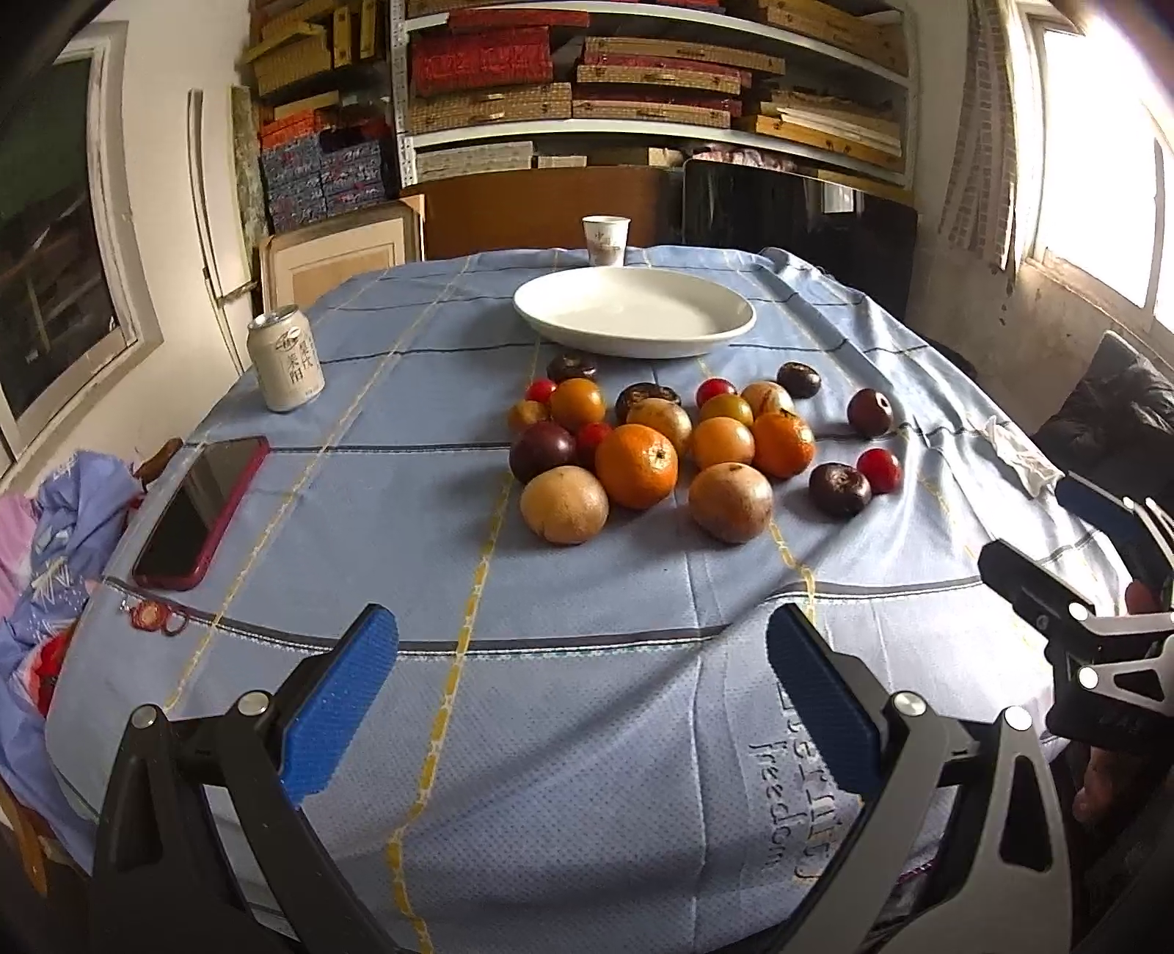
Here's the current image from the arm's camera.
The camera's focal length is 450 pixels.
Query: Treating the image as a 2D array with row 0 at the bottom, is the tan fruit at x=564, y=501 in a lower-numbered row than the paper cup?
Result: Yes
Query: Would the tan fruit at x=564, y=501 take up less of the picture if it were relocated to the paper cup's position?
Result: Yes
